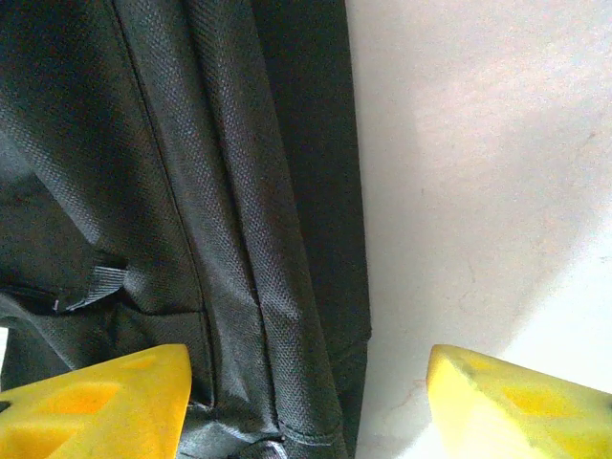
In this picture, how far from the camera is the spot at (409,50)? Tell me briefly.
I'd say 14.1 cm.
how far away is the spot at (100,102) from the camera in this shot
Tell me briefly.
11.8 cm or so.
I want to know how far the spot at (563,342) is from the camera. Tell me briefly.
Roughly 13.3 cm.
